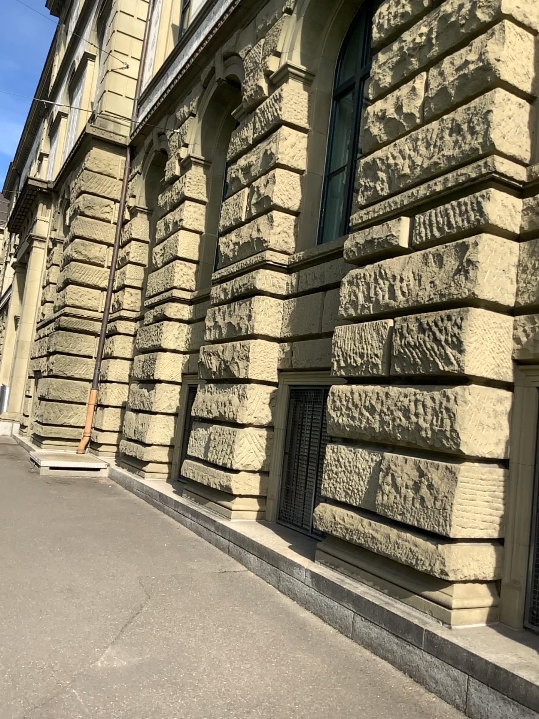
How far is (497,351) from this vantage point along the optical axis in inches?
155

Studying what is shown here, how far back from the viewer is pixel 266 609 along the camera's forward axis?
14.5 ft

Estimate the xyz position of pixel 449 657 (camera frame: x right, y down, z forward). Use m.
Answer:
(1.04, 1.76, 3.45)

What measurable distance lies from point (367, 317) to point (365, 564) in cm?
192

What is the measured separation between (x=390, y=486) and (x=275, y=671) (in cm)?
145

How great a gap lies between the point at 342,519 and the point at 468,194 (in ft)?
8.72

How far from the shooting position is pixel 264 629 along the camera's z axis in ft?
13.4

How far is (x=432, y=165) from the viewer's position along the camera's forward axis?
14.9 ft

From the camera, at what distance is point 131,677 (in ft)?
10.8

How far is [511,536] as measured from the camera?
3.83m

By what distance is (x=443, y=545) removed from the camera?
3801mm

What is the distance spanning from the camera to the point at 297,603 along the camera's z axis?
4.55 metres

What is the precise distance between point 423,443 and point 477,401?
0.46 meters

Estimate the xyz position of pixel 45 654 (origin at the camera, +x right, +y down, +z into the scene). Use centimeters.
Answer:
(-124, 168, 333)

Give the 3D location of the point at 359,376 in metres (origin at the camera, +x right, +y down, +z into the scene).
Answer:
(0.73, 0.20, 4.80)

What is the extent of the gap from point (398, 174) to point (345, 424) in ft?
6.87

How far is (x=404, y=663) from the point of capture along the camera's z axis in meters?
3.70
